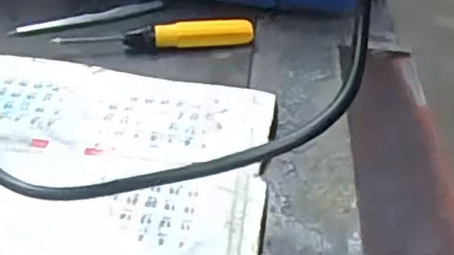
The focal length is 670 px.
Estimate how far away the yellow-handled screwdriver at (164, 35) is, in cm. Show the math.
Opposite edges: (53, 43), (254, 30)
Real size parallel to the image plane: about 12.7 cm
Size in the image = sqrt((254 - 53)^2 + (43 - 30)^2) = 201 px
Distance from the camera = focal length * real size / size in the image = 670 * 12.7 / 201 = 42.3 cm
